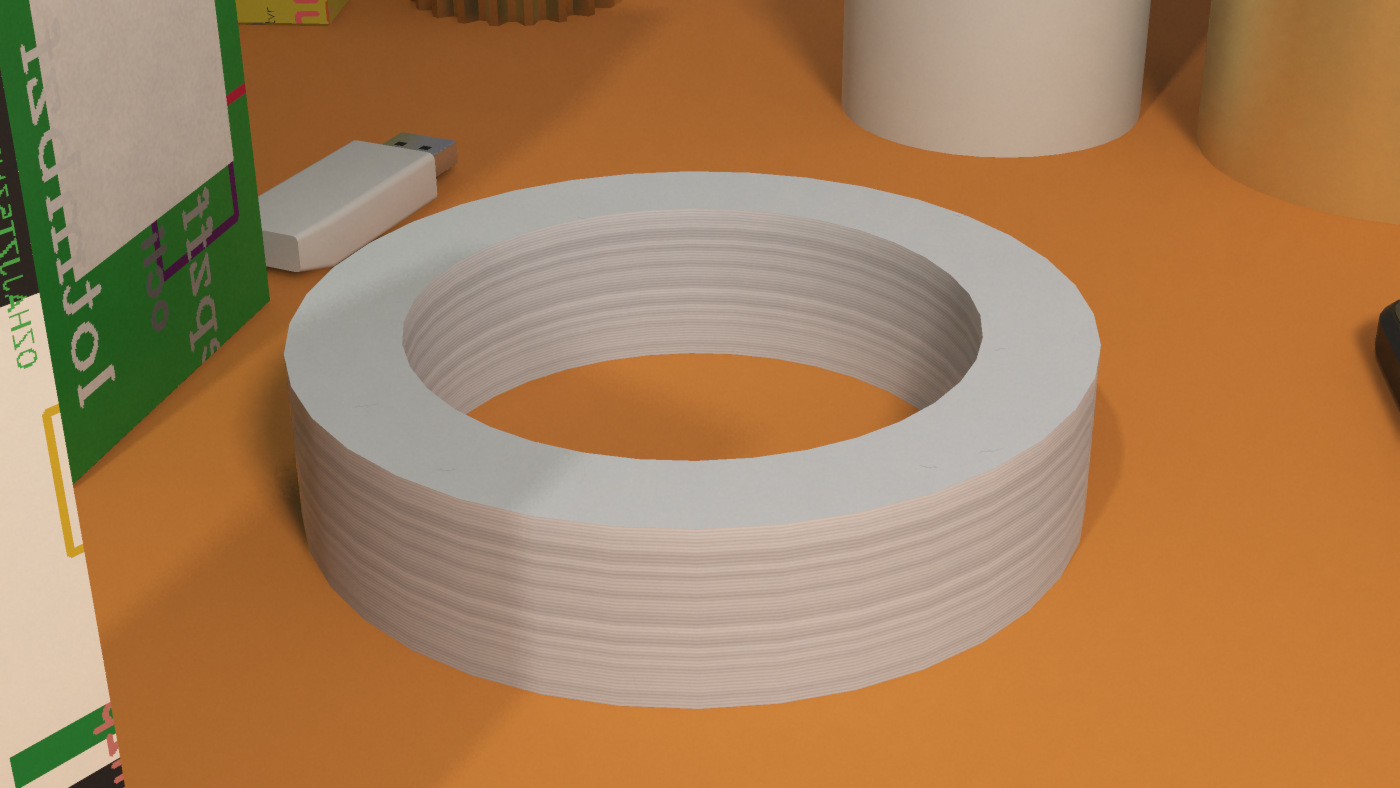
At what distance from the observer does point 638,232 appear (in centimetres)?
30.1

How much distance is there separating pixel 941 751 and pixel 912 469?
3.2 cm

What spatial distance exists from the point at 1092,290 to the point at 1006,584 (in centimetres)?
10.1

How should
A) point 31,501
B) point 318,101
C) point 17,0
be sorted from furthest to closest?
point 318,101 > point 17,0 > point 31,501

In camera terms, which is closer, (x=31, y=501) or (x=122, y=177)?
(x=31, y=501)

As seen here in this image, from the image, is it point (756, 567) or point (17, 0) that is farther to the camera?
point (17, 0)

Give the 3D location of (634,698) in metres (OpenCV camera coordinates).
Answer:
(-0.007, 0.035, 0.231)

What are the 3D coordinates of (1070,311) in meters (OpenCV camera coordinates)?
(0.049, -0.011, 0.268)

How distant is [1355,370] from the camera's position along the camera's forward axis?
30.5cm

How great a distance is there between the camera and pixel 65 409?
0.271m

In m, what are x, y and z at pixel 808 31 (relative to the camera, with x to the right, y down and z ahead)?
(0.024, -0.081, 0.455)

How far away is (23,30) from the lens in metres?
0.252

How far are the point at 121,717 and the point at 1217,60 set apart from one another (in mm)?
238

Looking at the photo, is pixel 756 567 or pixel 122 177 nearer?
pixel 756 567

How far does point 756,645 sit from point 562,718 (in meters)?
0.024

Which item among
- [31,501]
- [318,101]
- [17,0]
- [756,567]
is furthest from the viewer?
[318,101]

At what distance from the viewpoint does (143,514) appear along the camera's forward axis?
27.0cm

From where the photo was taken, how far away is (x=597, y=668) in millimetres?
230

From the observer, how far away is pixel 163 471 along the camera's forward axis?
280 millimetres

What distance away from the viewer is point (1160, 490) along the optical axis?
10.77 inches

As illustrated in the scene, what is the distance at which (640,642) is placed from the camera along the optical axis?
0.227 meters

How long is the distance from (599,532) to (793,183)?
0.103 m

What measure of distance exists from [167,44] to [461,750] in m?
0.119
